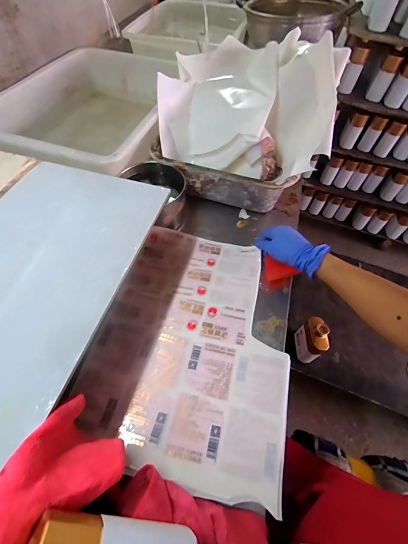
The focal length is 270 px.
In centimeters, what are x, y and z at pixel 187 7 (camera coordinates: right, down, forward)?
(-7.1, -113.2, 115.1)

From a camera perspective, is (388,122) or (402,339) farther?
(388,122)

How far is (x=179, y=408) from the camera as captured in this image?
0.383 metres

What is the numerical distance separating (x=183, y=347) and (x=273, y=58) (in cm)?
66.2

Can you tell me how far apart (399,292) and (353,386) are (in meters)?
0.692

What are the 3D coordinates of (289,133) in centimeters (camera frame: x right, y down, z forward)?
(18.0, -29.0, 56.5)

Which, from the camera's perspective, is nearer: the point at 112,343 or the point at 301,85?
the point at 112,343

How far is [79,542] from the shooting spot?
20.6 centimetres

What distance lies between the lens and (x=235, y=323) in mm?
450

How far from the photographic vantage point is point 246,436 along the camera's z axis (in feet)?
1.177

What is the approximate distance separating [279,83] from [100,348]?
2.133 ft

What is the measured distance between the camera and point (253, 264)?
1.673ft

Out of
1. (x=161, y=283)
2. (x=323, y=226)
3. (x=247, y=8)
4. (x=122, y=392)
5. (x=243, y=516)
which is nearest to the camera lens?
(x=243, y=516)

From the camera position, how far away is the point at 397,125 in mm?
974

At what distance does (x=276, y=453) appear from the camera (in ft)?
1.142

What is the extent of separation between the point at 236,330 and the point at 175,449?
0.187 m

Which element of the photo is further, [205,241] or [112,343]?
[205,241]

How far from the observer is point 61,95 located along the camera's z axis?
28.02 inches

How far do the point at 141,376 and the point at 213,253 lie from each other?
25.8 cm

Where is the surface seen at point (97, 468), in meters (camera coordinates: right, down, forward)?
(-0.105, 0.195, 0.266)

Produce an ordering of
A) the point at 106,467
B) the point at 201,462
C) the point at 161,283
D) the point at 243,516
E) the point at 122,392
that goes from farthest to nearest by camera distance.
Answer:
the point at 161,283
the point at 122,392
the point at 201,462
the point at 243,516
the point at 106,467

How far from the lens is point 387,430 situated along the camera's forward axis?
0.926m

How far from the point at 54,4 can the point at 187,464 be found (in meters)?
1.048
